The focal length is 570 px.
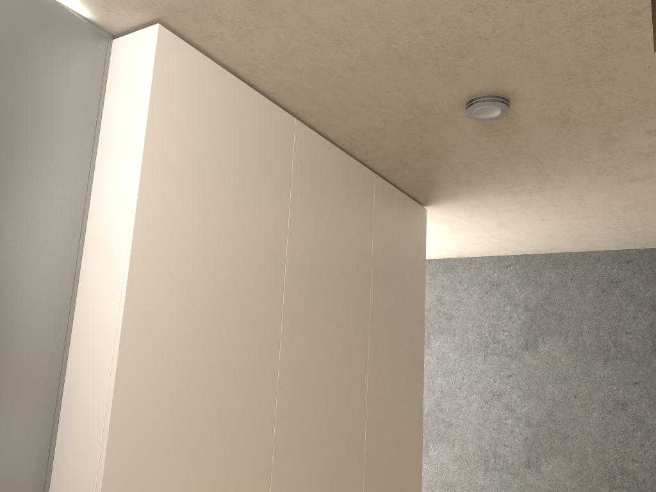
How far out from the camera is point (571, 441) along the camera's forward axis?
15.5ft

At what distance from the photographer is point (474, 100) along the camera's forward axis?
229 centimetres

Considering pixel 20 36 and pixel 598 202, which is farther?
pixel 598 202

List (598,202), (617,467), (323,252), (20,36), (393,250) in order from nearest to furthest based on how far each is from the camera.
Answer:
(20,36), (323,252), (393,250), (598,202), (617,467)

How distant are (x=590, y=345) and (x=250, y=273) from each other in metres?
3.71

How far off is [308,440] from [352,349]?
546 mm

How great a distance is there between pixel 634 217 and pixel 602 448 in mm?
1992

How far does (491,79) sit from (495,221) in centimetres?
215

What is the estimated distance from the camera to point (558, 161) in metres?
2.91

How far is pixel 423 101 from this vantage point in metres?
2.33

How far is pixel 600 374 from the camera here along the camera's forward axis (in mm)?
4725

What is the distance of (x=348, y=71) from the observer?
2126 mm

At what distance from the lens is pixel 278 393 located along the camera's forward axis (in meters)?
2.30

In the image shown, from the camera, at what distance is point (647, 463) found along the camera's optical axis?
4438 millimetres

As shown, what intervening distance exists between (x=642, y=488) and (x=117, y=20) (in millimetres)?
4824

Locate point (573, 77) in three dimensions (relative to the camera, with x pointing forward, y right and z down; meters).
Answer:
(2.09, 0.90, -0.62)

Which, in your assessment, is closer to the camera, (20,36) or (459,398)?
(20,36)

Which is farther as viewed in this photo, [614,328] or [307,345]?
[614,328]

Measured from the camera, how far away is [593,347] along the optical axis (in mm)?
4792

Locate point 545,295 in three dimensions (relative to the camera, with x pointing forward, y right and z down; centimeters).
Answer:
(507, 194, 44)

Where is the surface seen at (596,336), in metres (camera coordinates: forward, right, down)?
(4.80, 2.26, 0.77)

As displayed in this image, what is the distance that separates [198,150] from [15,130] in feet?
1.89

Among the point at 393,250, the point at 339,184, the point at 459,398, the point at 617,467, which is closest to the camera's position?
the point at 339,184
